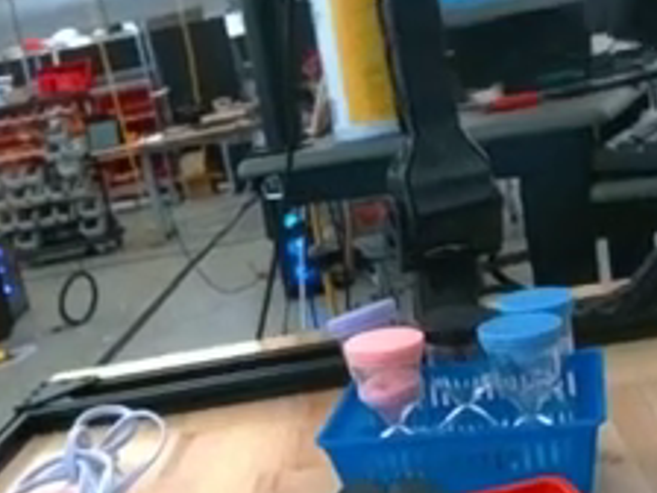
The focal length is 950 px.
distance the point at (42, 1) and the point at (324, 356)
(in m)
Roughly 4.608m.

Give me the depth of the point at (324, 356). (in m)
Roughly 0.789m.

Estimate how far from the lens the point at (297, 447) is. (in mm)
Roughly 647mm.

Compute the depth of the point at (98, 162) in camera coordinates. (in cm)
Roughly 502.4cm.

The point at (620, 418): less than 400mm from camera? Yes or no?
No.

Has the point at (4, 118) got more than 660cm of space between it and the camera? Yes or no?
No.

